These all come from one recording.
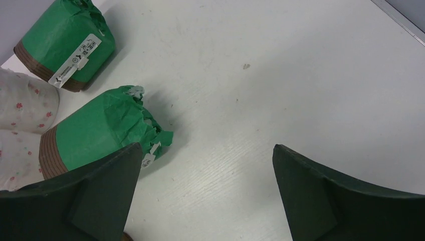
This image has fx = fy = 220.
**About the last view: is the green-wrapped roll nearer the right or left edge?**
Left

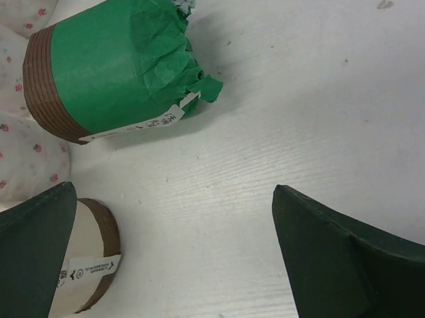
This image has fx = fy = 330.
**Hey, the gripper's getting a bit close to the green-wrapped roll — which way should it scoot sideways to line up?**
Left

